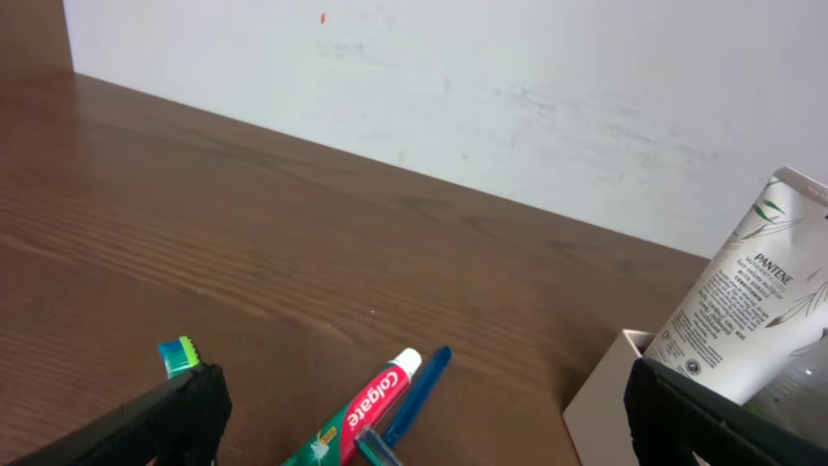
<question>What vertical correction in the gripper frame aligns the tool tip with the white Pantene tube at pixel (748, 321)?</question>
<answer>The gripper's vertical error to the white Pantene tube at pixel (748, 321), expressed in its own frame, is 0.055 meters down.</answer>
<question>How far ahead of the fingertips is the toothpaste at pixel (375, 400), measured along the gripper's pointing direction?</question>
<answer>To be level with the toothpaste at pixel (375, 400), the gripper must still advance 0.120 meters.</answer>
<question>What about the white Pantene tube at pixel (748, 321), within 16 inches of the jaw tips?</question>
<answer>yes</answer>
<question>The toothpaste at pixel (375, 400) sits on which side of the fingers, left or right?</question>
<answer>With the gripper as reference, the toothpaste at pixel (375, 400) sits to the left.</answer>
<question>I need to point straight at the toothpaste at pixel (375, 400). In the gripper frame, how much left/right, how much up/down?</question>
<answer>In the gripper's own frame, pointing the fingers straight at the toothpaste at pixel (375, 400) calls for a shift of 0.025 meters left and 0.137 meters down.</answer>
